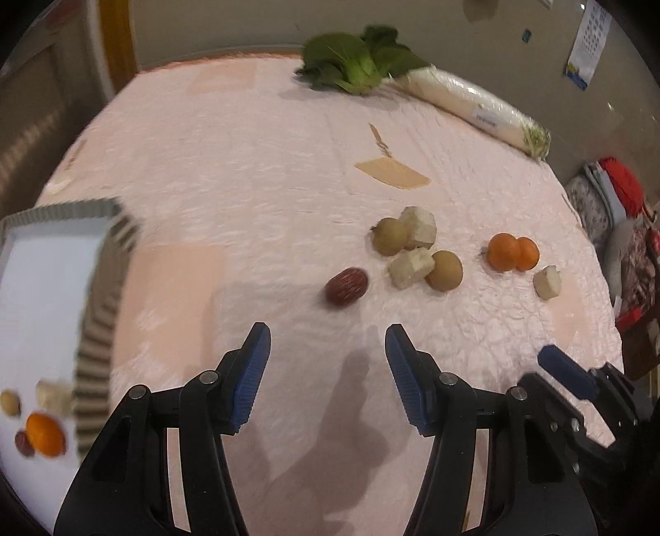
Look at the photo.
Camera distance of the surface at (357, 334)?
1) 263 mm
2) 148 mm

2) 148 mm

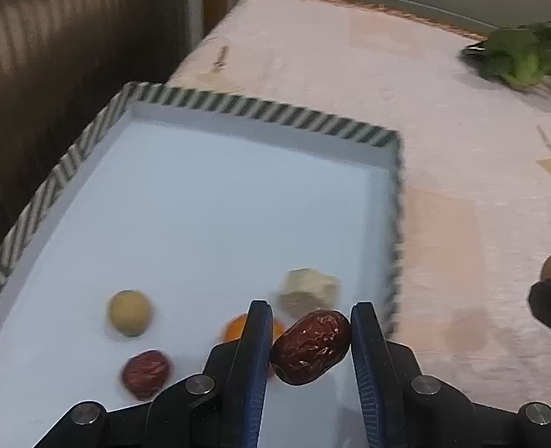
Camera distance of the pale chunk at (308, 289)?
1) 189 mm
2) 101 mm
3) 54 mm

1) 189 mm

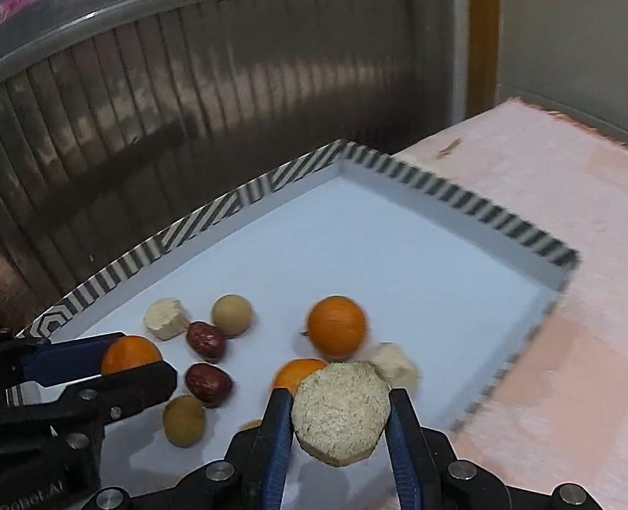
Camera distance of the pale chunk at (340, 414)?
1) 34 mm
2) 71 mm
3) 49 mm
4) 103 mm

4) 103 mm

